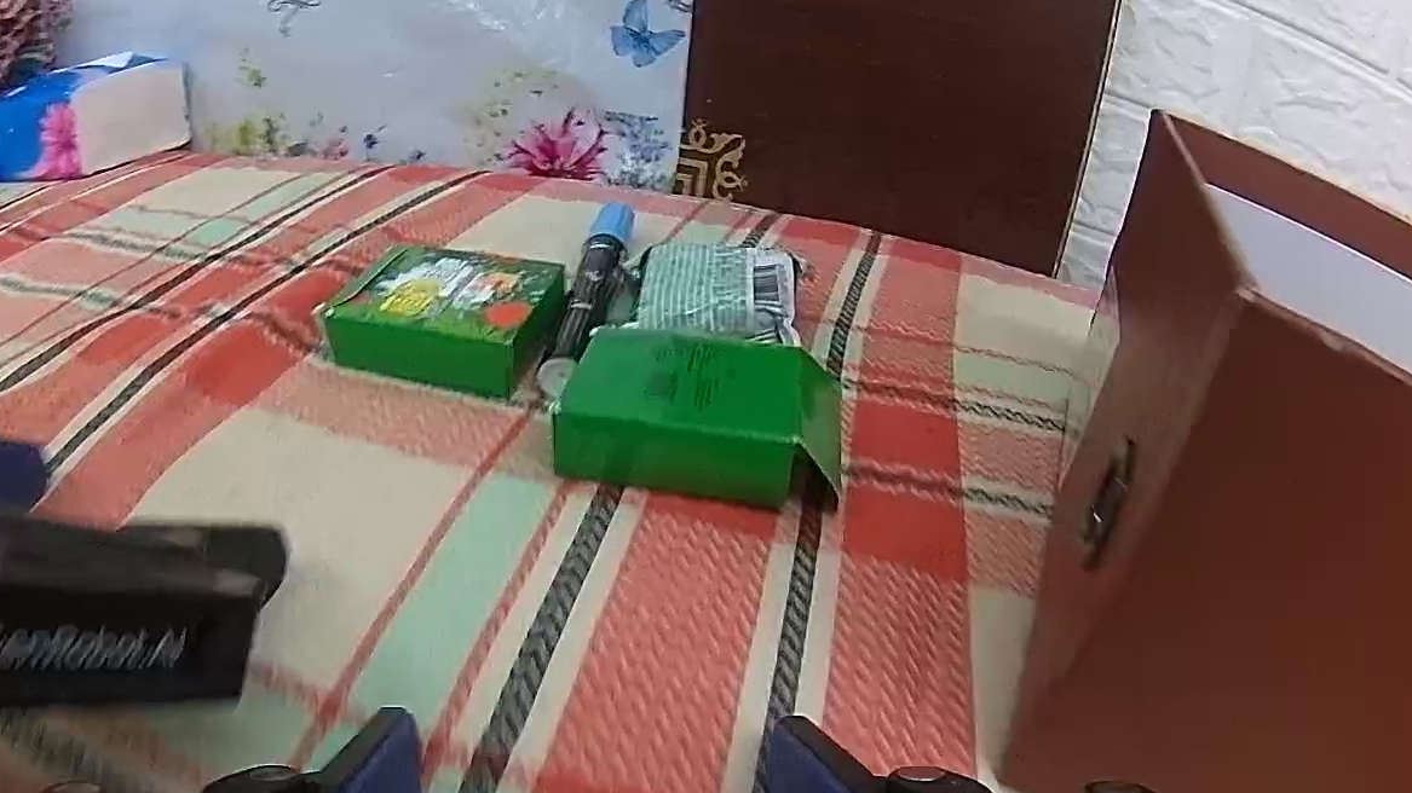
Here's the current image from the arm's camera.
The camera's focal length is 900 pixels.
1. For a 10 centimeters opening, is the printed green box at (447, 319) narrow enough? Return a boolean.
true
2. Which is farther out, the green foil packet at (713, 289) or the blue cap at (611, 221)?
the blue cap
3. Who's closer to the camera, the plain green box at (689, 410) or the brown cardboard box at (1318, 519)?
the brown cardboard box
